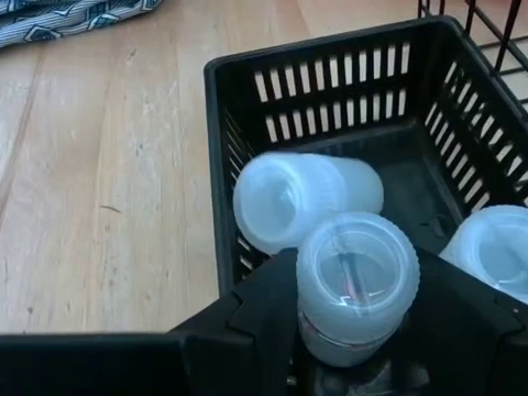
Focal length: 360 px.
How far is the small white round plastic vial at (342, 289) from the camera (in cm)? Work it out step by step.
Actual span ≈ 3.0 cm
Edge pixels: (298, 289), (417, 289)
Apparent span = 417 - 298 = 119 px
Distance from the camera = focal length × actual span / apparent span = 360 × 3.0 / 119 = 9.1 cm
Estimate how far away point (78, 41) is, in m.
0.26
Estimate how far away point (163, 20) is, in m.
0.27
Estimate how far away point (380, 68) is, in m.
0.18
